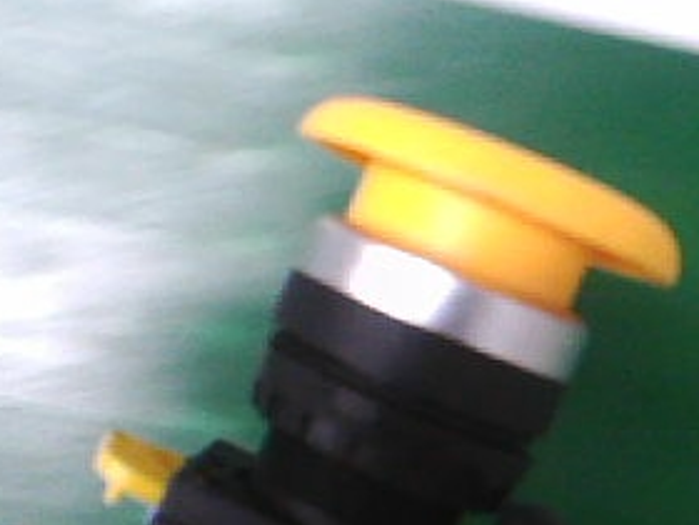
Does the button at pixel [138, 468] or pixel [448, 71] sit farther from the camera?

I'd go with pixel [448, 71].

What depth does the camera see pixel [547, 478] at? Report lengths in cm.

Looks like 19.8 cm.

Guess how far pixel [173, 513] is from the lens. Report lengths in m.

Around 0.106 m.

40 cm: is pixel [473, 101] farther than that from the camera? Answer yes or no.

no

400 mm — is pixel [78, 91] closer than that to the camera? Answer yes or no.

yes

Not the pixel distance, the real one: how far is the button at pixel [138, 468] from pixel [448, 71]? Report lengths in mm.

Looks like 99 mm.

